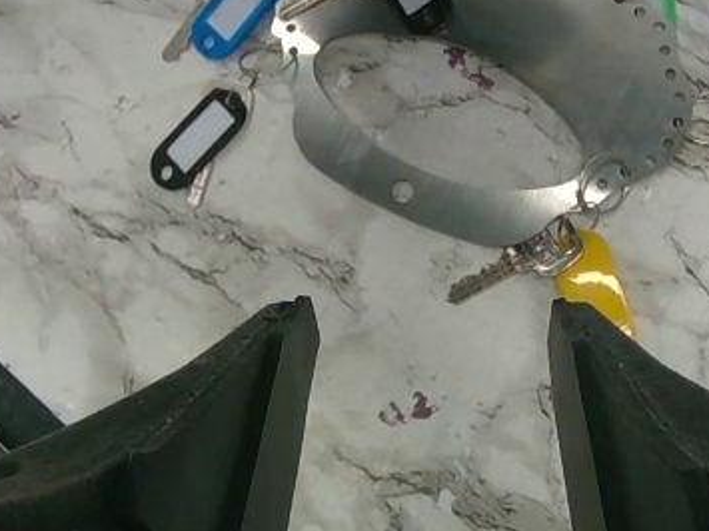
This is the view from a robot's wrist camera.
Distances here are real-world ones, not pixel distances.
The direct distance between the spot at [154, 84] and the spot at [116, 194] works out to 5 centimeters.
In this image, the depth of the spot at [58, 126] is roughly 35 centimeters.
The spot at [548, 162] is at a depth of 29 centimeters.
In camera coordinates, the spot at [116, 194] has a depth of 34 centimeters.
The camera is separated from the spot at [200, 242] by 32 centimeters.
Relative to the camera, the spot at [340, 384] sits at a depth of 30 centimeters.
